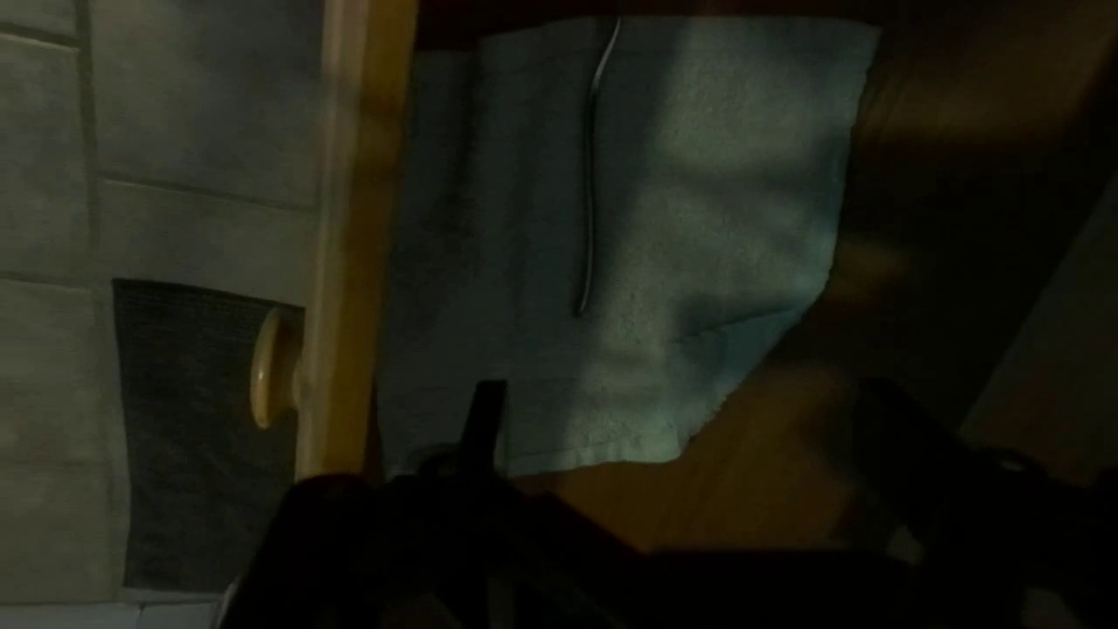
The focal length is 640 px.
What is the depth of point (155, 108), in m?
0.80
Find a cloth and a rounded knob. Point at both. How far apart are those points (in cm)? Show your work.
Cloth: pixel (731, 90), depth ~ 28.4 cm
Rounded knob: pixel (273, 390), depth ~ 22.1 cm
Difference in the image plane ~ 21.5 cm
Depth difference = 28.4 - 22.1 = 6.3 cm
Distance = sqrt(difference in the image plane**2 + depth difference**2) = sqrt(21.5**2 + 6.3**2) = 22.4 cm
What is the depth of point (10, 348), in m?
0.90
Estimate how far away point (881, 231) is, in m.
0.34
